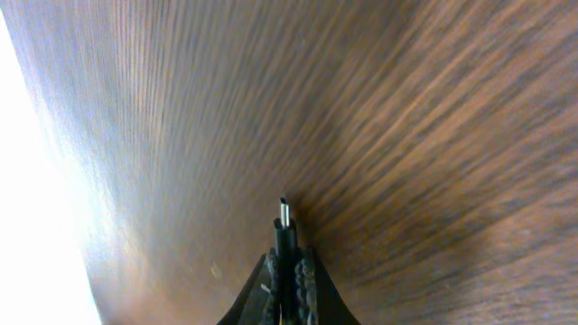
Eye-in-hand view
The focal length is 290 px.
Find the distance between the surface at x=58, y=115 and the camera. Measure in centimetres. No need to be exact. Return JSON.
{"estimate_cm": 21}
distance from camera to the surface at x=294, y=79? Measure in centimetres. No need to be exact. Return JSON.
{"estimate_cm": 8}
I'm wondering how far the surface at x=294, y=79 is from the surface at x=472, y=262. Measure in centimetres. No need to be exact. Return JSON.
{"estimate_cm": 6}
